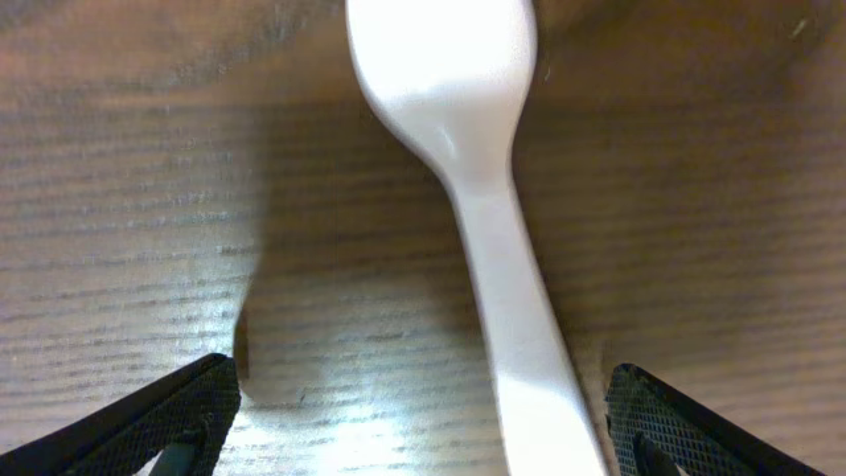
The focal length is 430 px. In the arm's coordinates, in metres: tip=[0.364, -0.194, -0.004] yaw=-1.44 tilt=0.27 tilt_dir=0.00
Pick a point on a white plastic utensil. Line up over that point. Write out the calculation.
White plastic utensil: pixel (442, 50)
Going straight down, the gripper lands at: (417, 376)
Gap right in the image ≈ 0.005 m
Gap up in the image ≈ 0.072 m
Image right, in the arm's axes = (cos(yaw), sin(yaw)) = (cos(-1.44), sin(-1.44)) = (0.130, -0.991)
Image up, in the arm's axes = (-sin(yaw), cos(yaw)) = (0.991, 0.130)
Move = gap right · image right + gap up · image up = 0.005 · (0.130, -0.991) + 0.072 · (0.991, 0.130) = (0.072, 0.004) m
Goal = tip + move = (0.364, -0.194) + (0.072, 0.004) = (0.436, -0.190) m
Distance to move = √(0.072² + 0.004²) = 0.072 m
Lined up already (within 0.02 m)? 0.072 ≥ 0.02, so no
